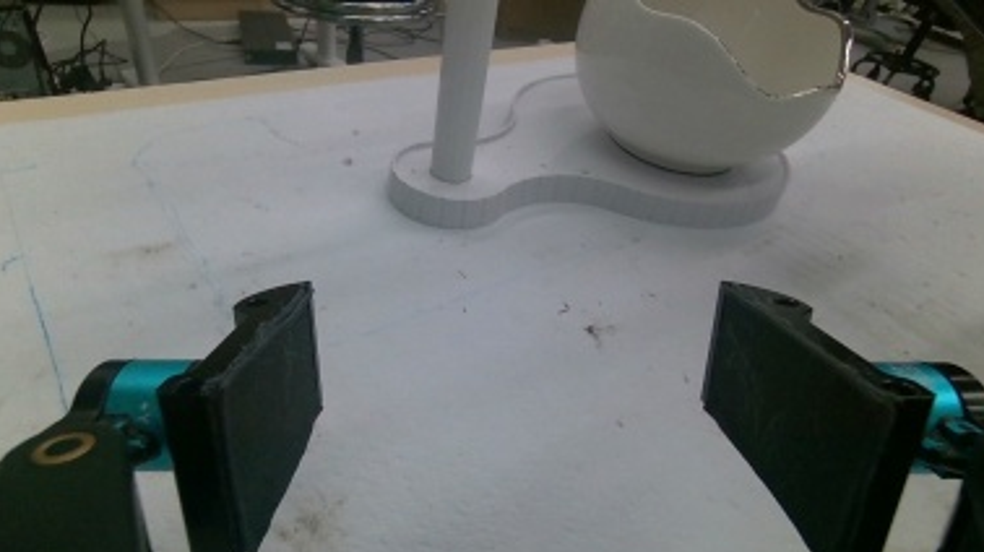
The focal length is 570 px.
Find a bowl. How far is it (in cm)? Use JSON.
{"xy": [698, 89], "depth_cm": 25.7}
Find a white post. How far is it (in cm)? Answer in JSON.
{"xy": [467, 79], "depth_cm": 24.1}
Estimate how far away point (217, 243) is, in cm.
23.3
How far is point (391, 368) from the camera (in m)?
0.196
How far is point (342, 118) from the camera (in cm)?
33.3
